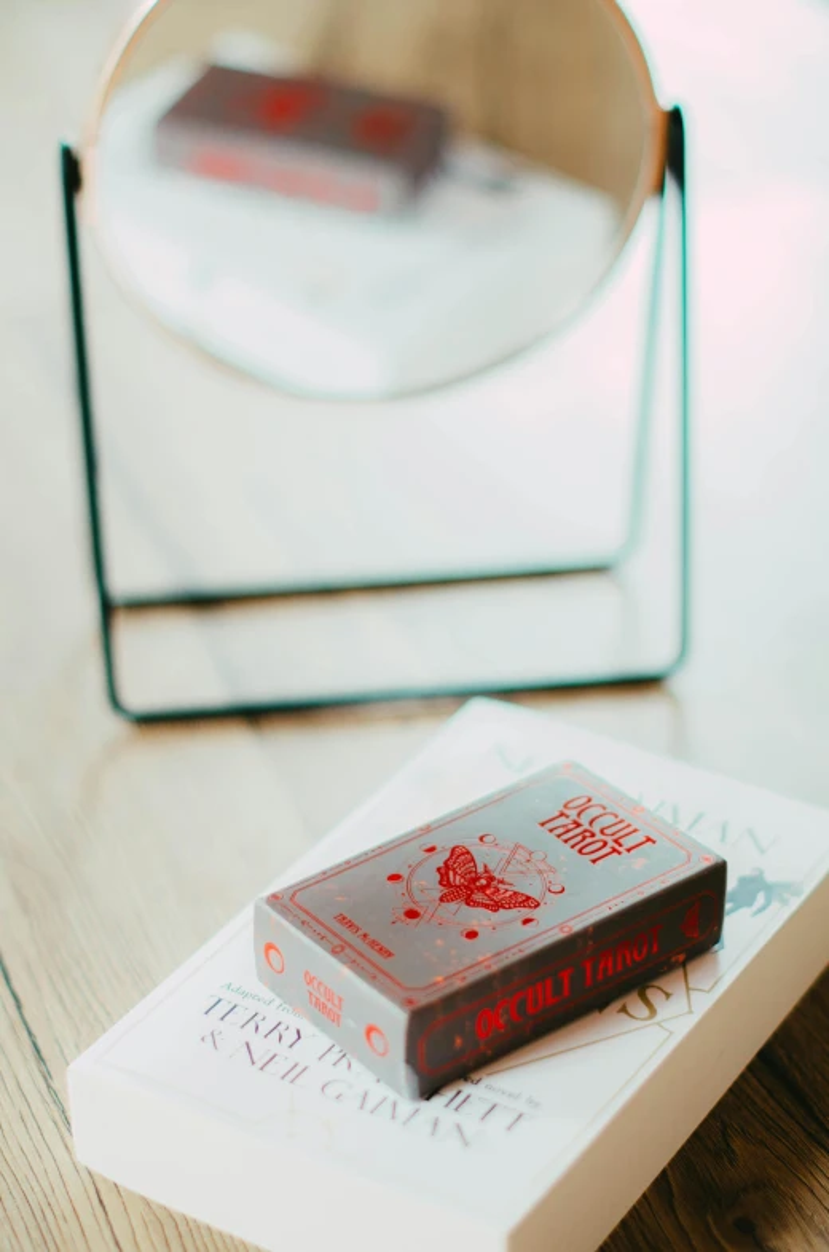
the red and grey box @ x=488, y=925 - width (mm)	63
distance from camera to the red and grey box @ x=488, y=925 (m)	0.594
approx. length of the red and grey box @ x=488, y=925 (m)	0.122
